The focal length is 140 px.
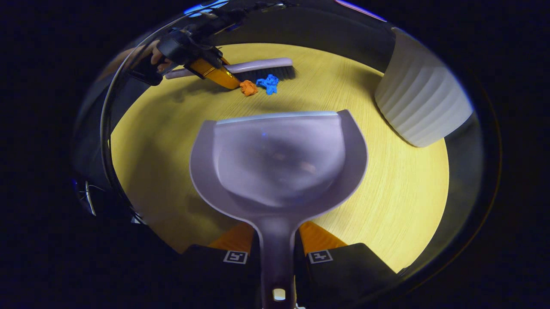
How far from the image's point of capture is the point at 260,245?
0.284 ft

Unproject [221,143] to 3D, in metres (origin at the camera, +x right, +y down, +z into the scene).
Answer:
(-0.075, -0.022, 0.180)

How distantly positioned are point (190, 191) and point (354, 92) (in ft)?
1.22

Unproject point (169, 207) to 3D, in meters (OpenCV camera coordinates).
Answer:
(-0.182, 0.097, 0.166)

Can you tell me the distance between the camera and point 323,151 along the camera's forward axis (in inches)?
6.61

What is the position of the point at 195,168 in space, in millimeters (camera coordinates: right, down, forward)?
(-95, 14, 143)

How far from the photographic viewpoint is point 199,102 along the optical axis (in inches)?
9.27

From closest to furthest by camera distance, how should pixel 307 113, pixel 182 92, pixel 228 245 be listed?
pixel 228 245 → pixel 307 113 → pixel 182 92

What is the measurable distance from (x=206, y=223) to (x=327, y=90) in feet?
1.09

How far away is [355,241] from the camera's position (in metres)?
0.13

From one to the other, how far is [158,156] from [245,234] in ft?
0.80

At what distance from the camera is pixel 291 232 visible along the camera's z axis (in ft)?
0.34

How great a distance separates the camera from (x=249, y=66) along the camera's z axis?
0.20m

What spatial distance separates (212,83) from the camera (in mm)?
257

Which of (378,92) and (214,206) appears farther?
(378,92)

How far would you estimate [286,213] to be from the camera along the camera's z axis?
5.35 inches

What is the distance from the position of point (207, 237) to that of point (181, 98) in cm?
34.2

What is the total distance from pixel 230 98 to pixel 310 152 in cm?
19.1

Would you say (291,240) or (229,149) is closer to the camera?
(291,240)

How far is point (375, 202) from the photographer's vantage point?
5.84 inches

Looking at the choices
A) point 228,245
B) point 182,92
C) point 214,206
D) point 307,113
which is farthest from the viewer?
point 182,92

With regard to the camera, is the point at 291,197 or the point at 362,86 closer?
the point at 291,197

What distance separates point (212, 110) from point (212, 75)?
0.08 metres
